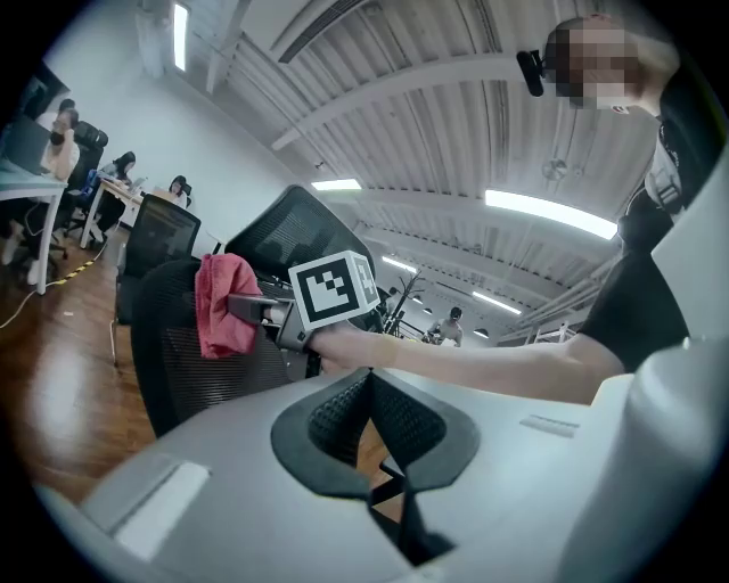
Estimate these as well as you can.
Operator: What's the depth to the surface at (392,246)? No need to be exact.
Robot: Roughly 15 feet
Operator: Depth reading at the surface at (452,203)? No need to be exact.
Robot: Roughly 7 feet
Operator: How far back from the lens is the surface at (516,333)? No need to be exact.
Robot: Roughly 12 feet
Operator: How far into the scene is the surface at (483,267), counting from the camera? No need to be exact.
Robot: Roughly 10 feet
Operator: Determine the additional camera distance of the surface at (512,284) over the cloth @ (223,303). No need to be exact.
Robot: Roughly 8 feet
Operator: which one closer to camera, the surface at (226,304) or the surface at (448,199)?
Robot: The surface at (226,304)
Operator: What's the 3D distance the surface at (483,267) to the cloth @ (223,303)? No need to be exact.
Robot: Roughly 12 feet
